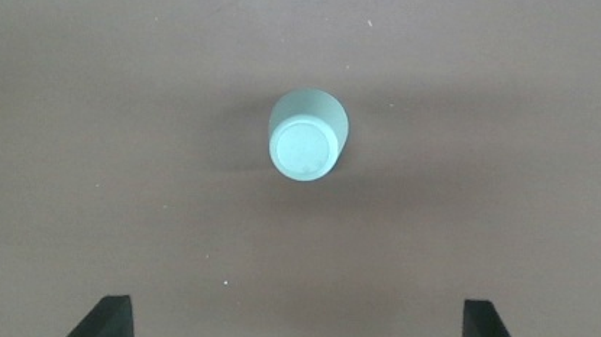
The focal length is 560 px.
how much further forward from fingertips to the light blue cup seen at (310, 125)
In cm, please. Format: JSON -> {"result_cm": 29.0}
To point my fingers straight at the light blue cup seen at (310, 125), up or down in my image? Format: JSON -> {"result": "up"}
